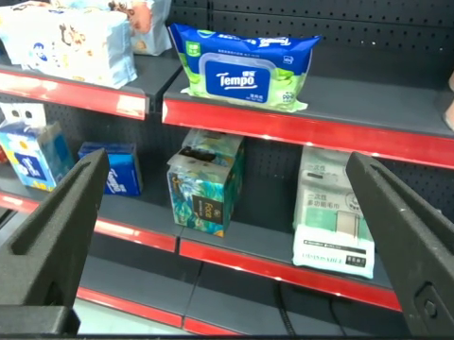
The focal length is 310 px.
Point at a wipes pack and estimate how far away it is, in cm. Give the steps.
Pixel: (246, 71)
Edges: (181, 63), (306, 74)
Span in the image = √((306 − 181)² + (74 − 63)²) = 125 px
Physical span ≈ 18.2 cm
Depth = focal length × physical span / span in the image = 310 × 18.2 / 125 = 45.1 cm
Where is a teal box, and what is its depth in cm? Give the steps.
Pixel: (33, 144)
Edges: (13, 163), (63, 138)
Span in the image = √((63 − 13)² + (163 − 138)²) = 56 px
Physical span ≈ 14.8 cm
Depth = focal length × physical span / span in the image = 310 × 14.8 / 56 = 81.9 cm
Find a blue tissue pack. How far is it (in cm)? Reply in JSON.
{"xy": [124, 180], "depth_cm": 82.4}
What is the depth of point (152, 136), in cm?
94.2
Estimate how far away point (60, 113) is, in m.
0.986
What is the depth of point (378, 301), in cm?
69.9
